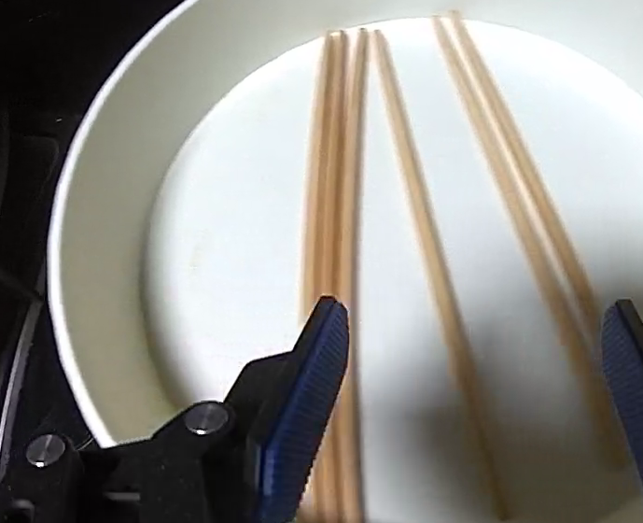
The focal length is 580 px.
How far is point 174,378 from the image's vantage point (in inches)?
8.89

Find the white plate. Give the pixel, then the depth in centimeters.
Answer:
(105,194), 22.6 centimeters

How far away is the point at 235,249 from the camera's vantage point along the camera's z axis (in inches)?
9.67

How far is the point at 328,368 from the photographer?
4.36 inches

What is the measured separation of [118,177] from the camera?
234 millimetres

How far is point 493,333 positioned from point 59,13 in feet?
1.261

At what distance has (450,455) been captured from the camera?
0.197m

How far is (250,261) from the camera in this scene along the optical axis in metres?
0.242

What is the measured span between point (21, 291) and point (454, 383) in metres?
0.206

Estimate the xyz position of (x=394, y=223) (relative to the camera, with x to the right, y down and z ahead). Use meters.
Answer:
(0.030, -0.016, 0.238)

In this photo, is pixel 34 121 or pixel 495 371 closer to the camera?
pixel 495 371

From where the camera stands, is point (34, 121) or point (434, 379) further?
point (34, 121)

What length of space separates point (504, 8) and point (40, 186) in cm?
27.6

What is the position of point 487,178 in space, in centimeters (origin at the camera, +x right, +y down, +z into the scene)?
(7.2, -3.6, 23.9)

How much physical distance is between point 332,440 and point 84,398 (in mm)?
89

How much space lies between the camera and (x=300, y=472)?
0.091 meters

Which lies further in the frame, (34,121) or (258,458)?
(34,121)

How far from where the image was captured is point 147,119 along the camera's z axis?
0.244m
